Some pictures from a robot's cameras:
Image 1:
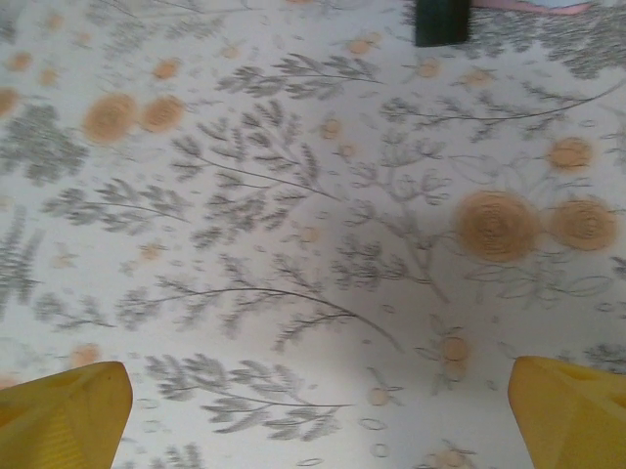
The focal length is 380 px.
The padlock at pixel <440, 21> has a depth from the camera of 22.0 centimeters.
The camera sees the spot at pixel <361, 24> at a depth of 25.0 centimeters.
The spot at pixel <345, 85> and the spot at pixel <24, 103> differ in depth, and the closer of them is the spot at pixel <345, 85>.
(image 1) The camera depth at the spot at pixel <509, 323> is 17.8 centimeters.
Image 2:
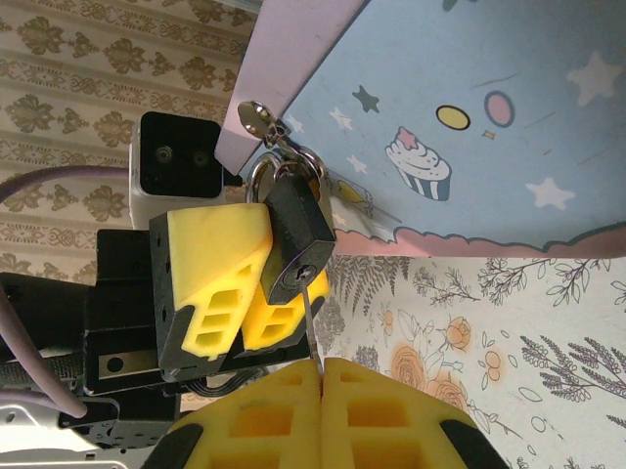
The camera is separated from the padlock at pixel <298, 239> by 10.7 centimeters.
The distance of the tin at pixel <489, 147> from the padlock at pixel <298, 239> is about 5.6 centimeters.
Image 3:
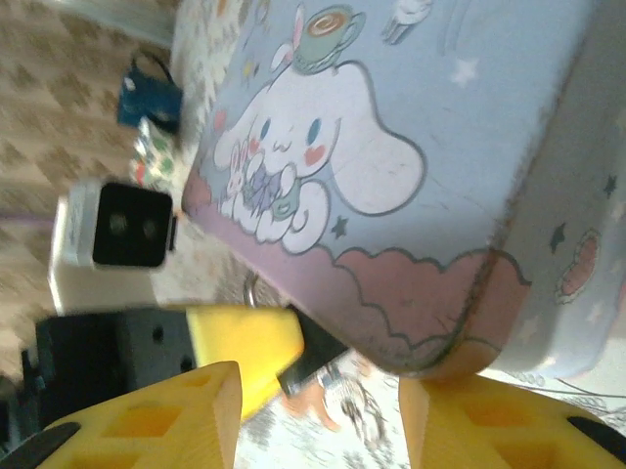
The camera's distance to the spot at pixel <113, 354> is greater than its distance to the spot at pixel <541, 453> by 9.4 centimeters.
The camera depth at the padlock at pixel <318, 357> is 13.6 centimeters.
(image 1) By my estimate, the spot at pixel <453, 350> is 17.9 centimeters from the camera.
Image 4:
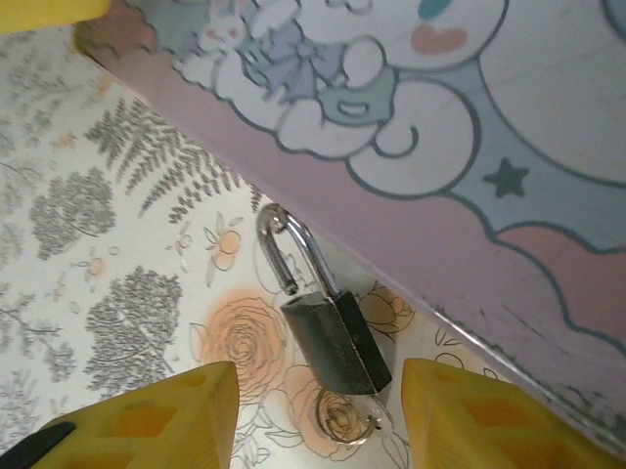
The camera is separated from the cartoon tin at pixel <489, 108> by 5.9 centimeters.
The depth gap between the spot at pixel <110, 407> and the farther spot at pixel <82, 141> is 16.0 centimeters.
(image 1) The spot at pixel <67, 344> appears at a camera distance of 22.0 centimeters.
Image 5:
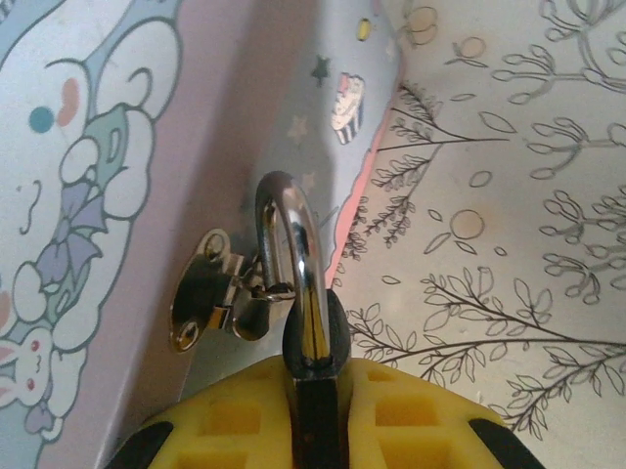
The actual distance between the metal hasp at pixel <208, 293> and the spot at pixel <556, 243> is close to 9.0 centimeters.
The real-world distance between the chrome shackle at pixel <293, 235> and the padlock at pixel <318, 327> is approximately 1.8 centimeters.
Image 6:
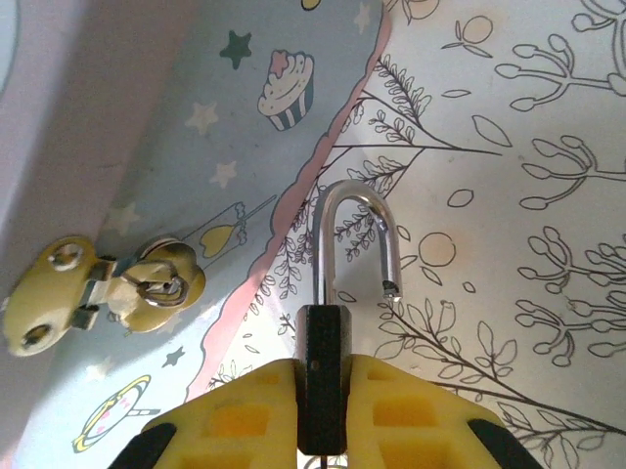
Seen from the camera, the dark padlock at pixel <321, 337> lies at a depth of 7.7 centimeters.
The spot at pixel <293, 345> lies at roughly 11.4 centimeters from the camera.
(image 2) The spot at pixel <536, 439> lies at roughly 15.5 centimeters from the camera.
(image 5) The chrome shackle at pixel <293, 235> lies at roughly 6.9 centimeters from the camera.
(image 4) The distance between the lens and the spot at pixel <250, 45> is 8.2 centimeters.
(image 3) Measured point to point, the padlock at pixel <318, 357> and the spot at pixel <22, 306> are 71.0 centimeters apart.
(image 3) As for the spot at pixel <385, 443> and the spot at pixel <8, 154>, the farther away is the spot at pixel <8, 154>.
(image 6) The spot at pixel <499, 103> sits 9.0 centimeters from the camera.
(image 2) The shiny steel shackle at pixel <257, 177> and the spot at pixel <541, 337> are 13.3 centimeters apart.
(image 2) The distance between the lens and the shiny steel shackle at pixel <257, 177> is 13.5 centimeters.
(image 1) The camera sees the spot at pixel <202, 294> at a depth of 21.3 centimeters.
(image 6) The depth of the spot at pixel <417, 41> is 10.0 centimeters.
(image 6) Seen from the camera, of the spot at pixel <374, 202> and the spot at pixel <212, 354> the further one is the spot at pixel <212, 354>.
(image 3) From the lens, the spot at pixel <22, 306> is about 63.8 centimeters away.
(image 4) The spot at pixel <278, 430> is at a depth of 13.2 centimeters.
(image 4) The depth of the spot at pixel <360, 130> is 6.7 centimeters.
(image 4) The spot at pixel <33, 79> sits 27.6 centimeters from the camera.
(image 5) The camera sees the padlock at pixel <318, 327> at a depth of 7.1 centimeters.
